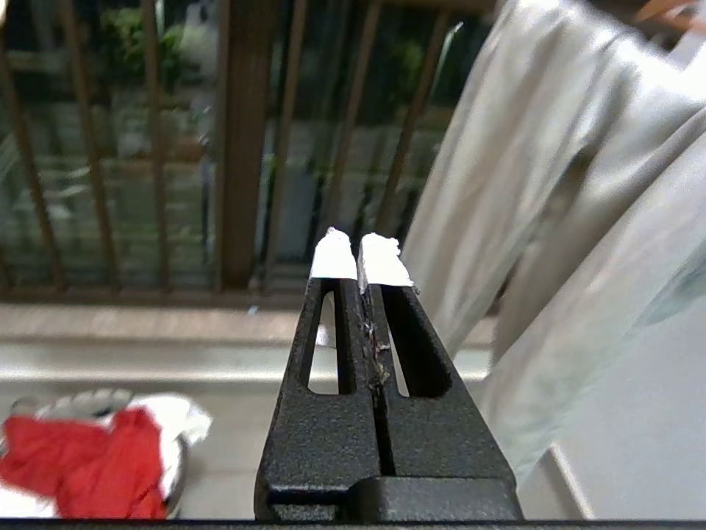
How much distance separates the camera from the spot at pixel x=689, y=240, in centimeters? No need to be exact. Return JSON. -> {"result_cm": 38}
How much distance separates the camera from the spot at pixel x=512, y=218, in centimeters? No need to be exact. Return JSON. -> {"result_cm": 44}
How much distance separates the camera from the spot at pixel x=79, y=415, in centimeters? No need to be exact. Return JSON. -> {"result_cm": 81}
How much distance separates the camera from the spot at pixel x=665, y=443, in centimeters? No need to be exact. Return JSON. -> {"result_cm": 105}
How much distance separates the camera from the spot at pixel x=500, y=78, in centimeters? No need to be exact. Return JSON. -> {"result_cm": 46}
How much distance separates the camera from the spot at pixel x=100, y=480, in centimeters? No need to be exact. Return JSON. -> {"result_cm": 74}
